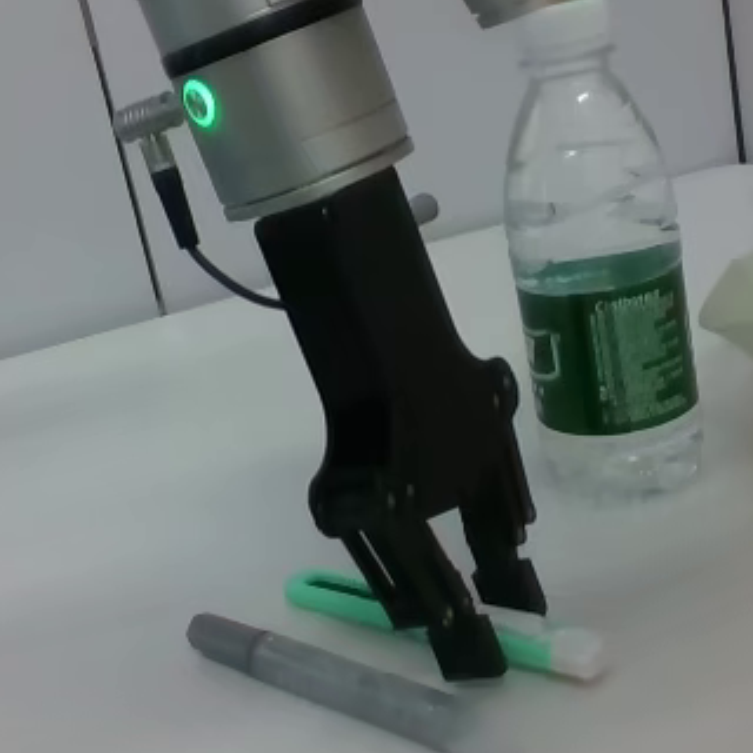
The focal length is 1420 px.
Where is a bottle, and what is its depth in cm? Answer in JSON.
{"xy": [589, 198], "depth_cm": 48.2}
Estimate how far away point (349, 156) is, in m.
0.364
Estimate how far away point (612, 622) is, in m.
0.443
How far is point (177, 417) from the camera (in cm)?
69.8
